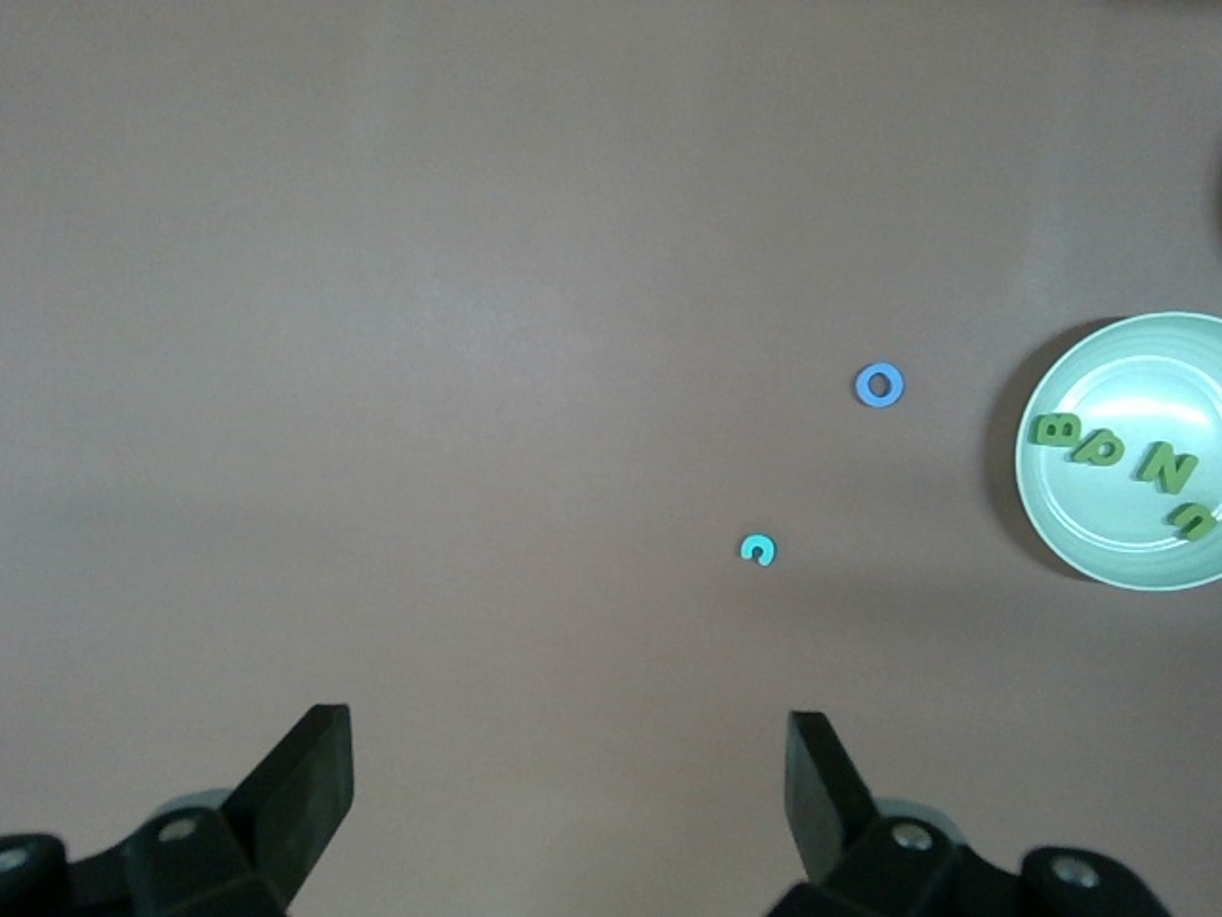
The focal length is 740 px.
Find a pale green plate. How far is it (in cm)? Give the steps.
Pixel: (1142, 381)
Endpoints: (1118, 321), (1118, 585)
Size in pixels = 585 - 321 = 264 px
Actual size ≈ 19.1 cm
Depth = focal length × actual size / size in pixels = 740 × 19.1 / 264 = 53.5 cm
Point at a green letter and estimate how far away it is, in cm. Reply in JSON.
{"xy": [1173, 469], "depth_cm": 53.7}
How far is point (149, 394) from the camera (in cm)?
61.8
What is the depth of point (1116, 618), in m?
0.560
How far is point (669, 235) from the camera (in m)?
0.564
